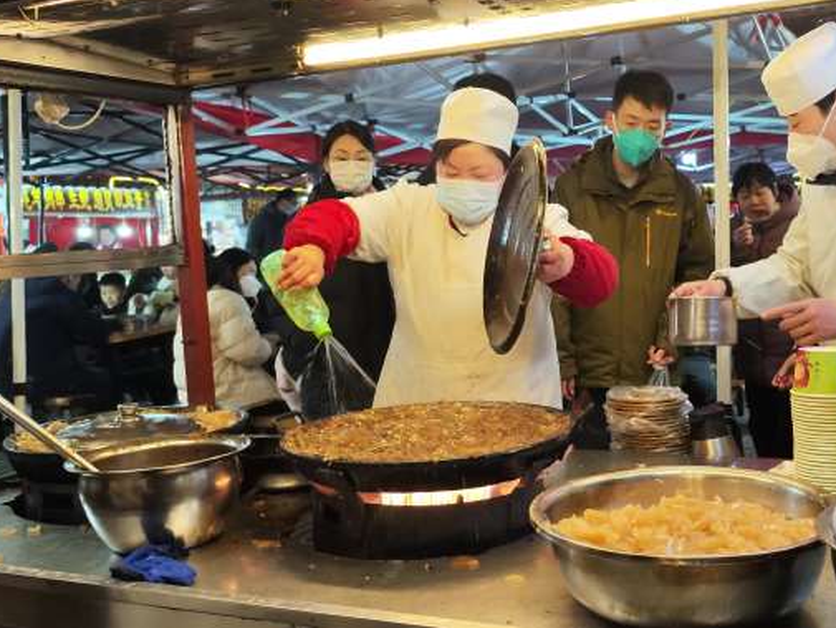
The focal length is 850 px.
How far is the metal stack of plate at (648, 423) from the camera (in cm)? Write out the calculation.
Endpoints: (604, 409), (692, 409)
Actual span ≈ 22.8 cm
Apparent span = 692 − 604 = 88 px
Depth = focal length × actual span ÷ apparent span = 850 × 22.8 ÷ 88 = 220.2 cm
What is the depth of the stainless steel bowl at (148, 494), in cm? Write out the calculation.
Endpoints: (78, 498), (240, 487)
Actual span ≈ 31.2 cm
Apparent span = √((240 − 78)² + (498 − 487)²) = 162 px
Depth = focal length × actual span ÷ apparent span = 850 × 31.2 ÷ 162 = 163.7 cm
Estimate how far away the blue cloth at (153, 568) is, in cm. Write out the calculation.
Endpoints: (110, 565), (197, 572)
Actual span ≈ 15.7 cm
Apparent span = √((197 − 110)² + (572 − 565)²) = 87 px
Depth = focal length × actual span ÷ apparent span = 850 × 15.7 ÷ 87 = 153.4 cm
